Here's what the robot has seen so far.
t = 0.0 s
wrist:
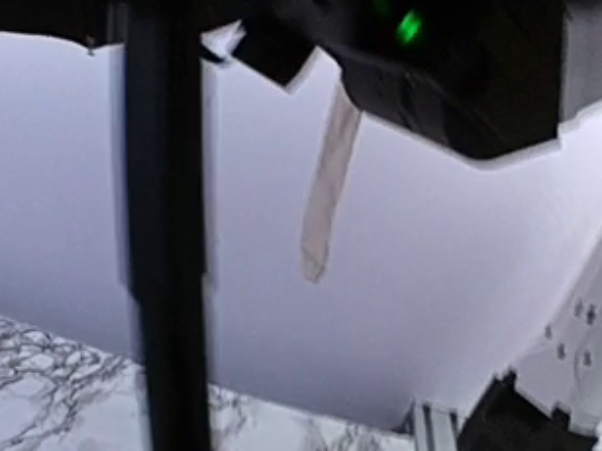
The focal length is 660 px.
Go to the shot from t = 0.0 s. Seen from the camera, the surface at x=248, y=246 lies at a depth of 63.7 cm.
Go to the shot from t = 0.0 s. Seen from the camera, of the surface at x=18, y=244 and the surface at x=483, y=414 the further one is the surface at x=18, y=244.
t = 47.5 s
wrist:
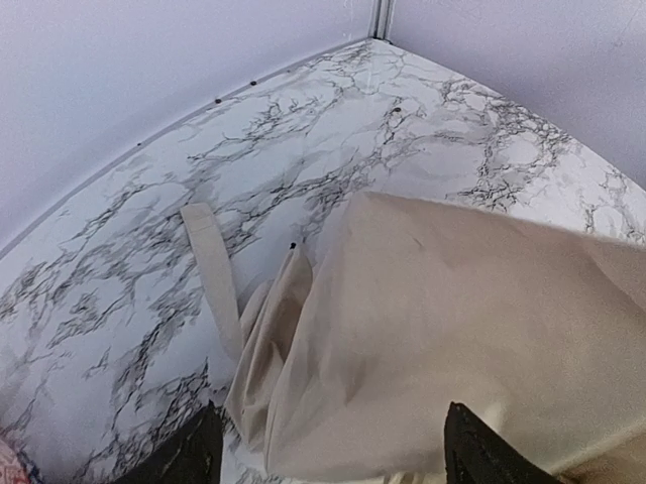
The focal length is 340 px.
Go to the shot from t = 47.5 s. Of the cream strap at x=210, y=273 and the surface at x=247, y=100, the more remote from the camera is the surface at x=247, y=100.
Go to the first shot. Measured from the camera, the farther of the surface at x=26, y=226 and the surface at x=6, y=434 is the surface at x=26, y=226.
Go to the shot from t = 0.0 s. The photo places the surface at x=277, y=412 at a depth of 58.3 cm.
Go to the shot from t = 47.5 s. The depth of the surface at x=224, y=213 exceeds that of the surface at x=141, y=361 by 8.7 cm.
